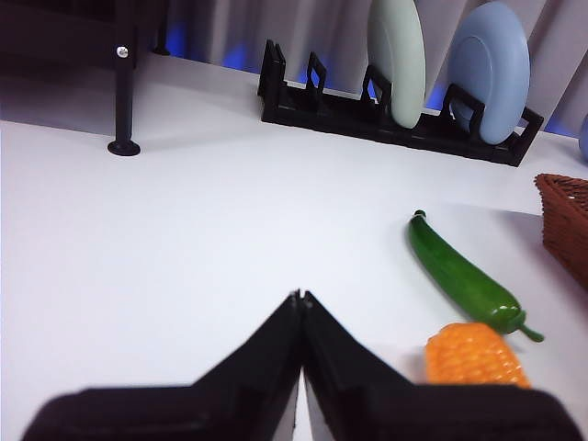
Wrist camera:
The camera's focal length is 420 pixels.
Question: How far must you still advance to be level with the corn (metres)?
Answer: approximately 0.064 metres

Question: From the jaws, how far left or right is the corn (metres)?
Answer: 0.089 metres right

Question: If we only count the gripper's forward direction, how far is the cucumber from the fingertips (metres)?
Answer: approximately 0.169 metres

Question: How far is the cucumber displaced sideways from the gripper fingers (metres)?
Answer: 0.121 metres right

